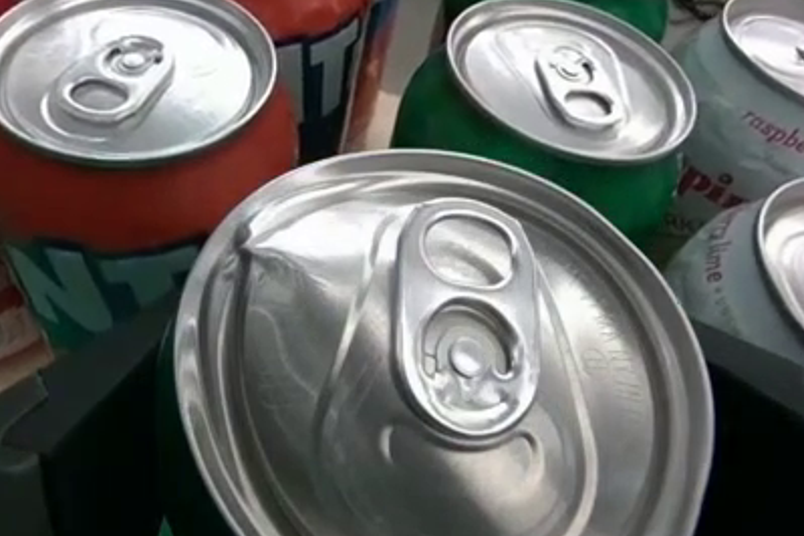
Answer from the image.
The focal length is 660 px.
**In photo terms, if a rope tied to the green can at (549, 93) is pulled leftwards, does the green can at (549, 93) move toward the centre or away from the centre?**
Toward the centre.

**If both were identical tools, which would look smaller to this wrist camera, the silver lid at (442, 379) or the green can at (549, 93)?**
The green can.

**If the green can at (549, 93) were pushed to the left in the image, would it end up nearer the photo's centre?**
Yes.

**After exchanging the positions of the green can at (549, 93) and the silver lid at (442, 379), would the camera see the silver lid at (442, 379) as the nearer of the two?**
No.

